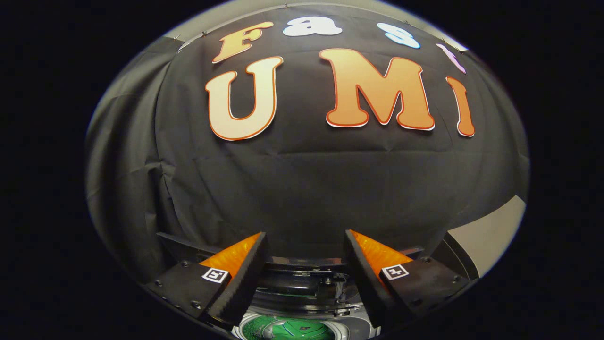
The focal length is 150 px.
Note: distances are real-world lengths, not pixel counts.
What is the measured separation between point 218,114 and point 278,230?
538mm

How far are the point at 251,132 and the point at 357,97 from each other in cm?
34.3

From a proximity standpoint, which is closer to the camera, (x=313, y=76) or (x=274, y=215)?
(x=313, y=76)

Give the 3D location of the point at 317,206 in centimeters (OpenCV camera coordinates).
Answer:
(3.6, 10.9, 48.2)

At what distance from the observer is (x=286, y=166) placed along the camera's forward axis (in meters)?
0.46

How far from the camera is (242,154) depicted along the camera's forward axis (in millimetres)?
477

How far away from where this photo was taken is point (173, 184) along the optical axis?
0.49 metres

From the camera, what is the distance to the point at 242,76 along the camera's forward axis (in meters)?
0.40

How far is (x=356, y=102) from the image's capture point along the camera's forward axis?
37.1cm

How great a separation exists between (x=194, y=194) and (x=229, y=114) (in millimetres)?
420

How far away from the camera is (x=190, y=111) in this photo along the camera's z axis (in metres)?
0.47

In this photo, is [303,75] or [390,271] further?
[303,75]

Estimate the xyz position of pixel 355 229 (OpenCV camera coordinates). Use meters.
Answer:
(0.170, 0.212, 0.487)

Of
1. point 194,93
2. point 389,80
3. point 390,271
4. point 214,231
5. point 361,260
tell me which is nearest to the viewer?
point 390,271

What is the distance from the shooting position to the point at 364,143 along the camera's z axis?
15.91 inches

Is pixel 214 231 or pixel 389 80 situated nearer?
pixel 389 80

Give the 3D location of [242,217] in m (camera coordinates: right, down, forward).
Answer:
(-0.253, 0.189, 0.555)

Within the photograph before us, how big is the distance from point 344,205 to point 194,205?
0.64 meters

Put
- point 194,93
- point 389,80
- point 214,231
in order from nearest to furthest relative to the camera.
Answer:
1. point 389,80
2. point 194,93
3. point 214,231

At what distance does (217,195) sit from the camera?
54.9cm

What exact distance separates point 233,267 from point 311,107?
440 millimetres

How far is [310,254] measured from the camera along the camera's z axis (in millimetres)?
553

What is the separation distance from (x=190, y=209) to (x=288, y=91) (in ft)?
2.24
